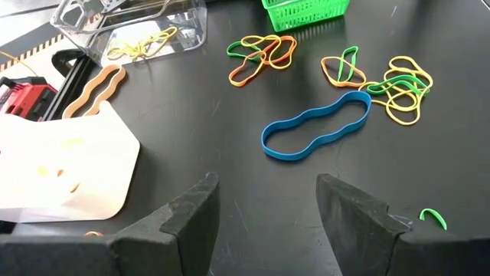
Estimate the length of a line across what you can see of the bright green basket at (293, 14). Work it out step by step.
Actual size ≈ 12.3 cm
Opposite edges: (269, 15), (339, 15)
Size in the image = 339 - 269 = 70 px
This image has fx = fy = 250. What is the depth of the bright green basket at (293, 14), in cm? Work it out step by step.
Distance = focal length · actual size / size in the image = 250 · 12.3 / 70 = 43.9 cm
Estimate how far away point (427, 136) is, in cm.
28.6
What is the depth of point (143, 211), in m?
0.31
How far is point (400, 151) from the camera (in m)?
0.28
